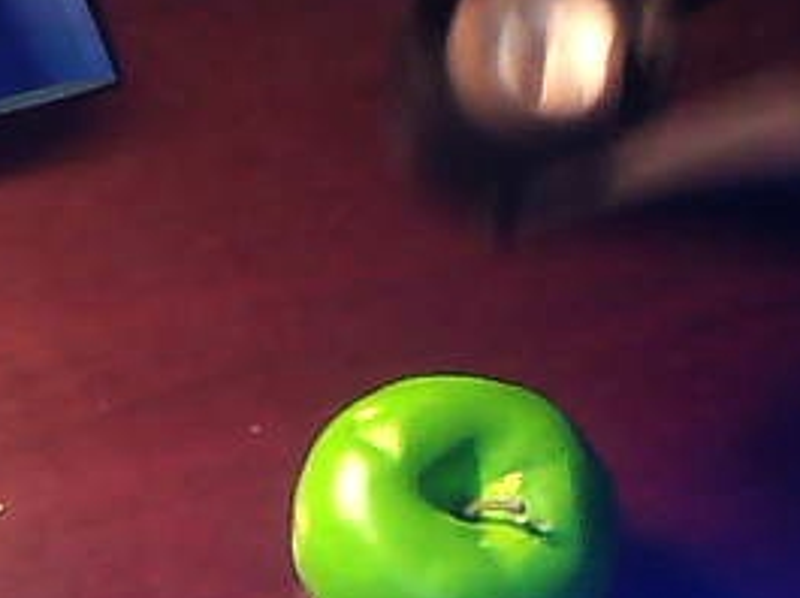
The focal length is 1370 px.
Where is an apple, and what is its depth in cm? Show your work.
Location: (454, 548)
Endpoints: (294, 534), (614, 534)
Size in pixels = 614 - 294 = 320 px
Physical size ≈ 7.6 cm
Depth = focal length · physical size / size in pixels = 1370 · 7.6 / 320 = 32.5 cm
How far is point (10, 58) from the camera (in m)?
0.475
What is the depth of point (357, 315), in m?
0.431
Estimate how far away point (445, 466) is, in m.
0.317
